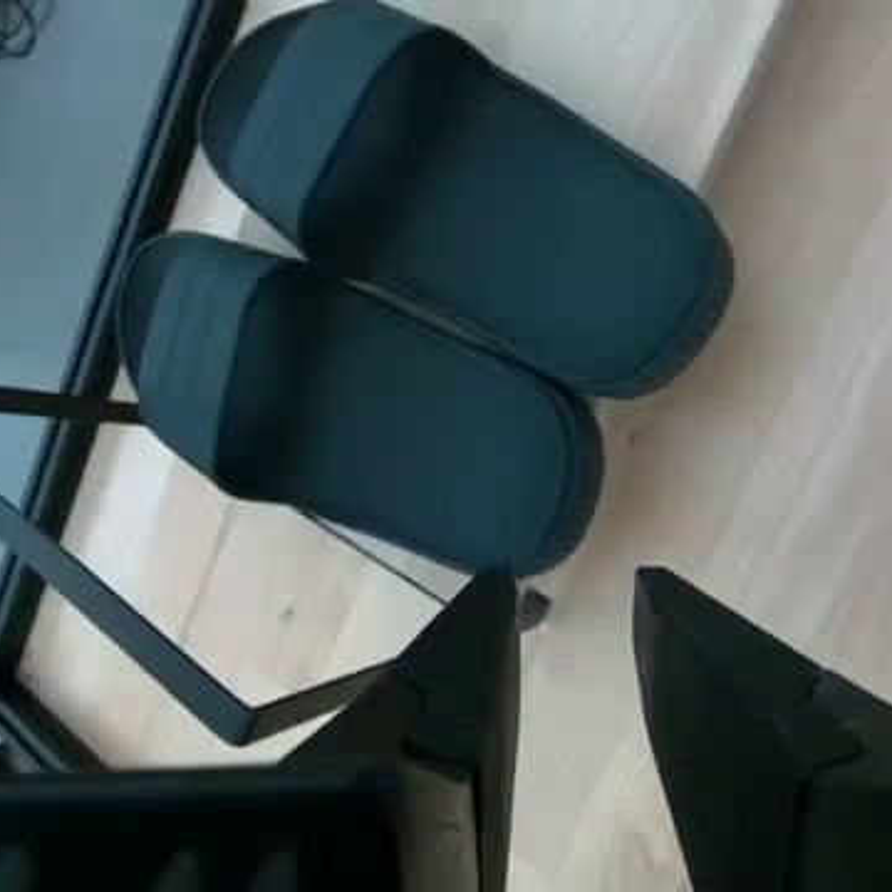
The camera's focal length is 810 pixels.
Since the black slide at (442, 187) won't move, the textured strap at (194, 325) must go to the right in the image to meet it.
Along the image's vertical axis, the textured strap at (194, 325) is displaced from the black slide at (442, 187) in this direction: down.
